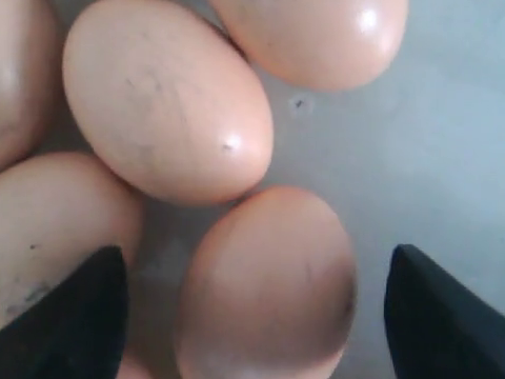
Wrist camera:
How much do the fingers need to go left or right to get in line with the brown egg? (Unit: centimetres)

0.2 cm right

